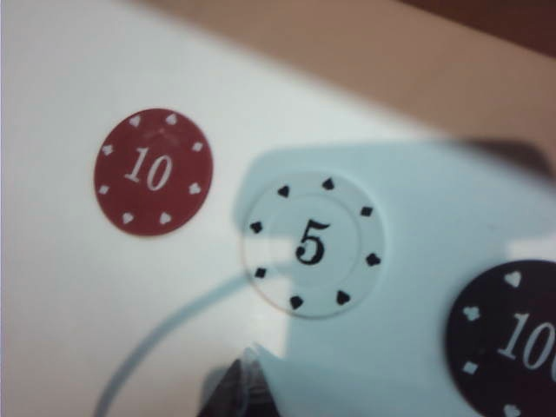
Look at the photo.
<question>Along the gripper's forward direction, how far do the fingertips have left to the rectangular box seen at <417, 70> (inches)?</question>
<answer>1.9 in.</answer>
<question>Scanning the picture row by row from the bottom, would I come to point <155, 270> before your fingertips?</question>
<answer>No.</answer>
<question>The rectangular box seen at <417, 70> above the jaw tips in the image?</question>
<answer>Yes.</answer>
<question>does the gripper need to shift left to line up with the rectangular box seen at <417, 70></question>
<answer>No.</answer>
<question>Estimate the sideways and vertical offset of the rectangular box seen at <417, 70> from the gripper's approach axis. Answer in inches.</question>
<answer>Right 1.7 in, up 2.3 in.</answer>
